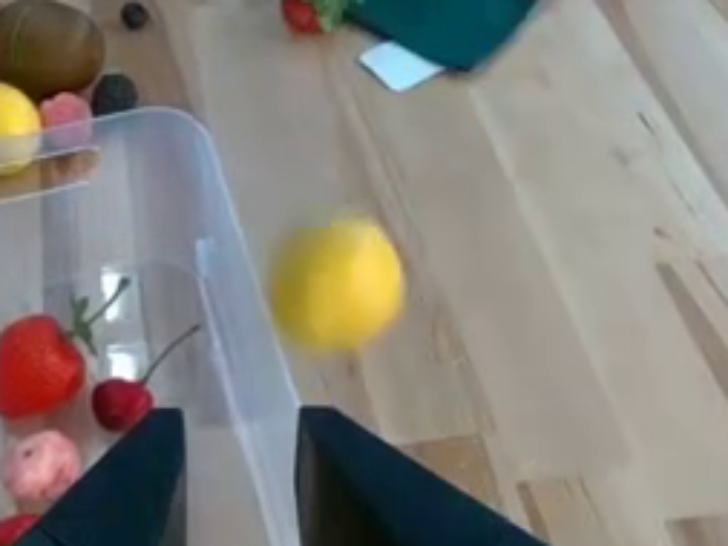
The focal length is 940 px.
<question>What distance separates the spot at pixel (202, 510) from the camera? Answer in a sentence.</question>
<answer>Judging by eye, the spot at pixel (202, 510) is 35.1 cm from the camera.</answer>
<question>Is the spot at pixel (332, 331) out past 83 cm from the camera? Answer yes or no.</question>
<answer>No</answer>
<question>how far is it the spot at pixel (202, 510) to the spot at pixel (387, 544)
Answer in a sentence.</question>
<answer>distance from the spot at pixel (202, 510) to the spot at pixel (387, 544) is roughly 29.0 cm</answer>
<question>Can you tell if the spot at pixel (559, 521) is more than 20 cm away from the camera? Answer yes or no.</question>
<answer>Yes</answer>
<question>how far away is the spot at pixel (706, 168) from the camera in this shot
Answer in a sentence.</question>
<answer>The depth of the spot at pixel (706, 168) is 48.5 cm.</answer>
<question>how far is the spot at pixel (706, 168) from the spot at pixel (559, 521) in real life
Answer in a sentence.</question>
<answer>The spot at pixel (559, 521) and the spot at pixel (706, 168) are 20.5 cm apart.</answer>
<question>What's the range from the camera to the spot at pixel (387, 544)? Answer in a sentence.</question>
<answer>Judging by eye, the spot at pixel (387, 544) is 7.7 cm from the camera.</answer>
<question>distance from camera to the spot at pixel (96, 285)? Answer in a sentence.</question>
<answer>Judging by eye, the spot at pixel (96, 285) is 41.3 cm from the camera.</answer>
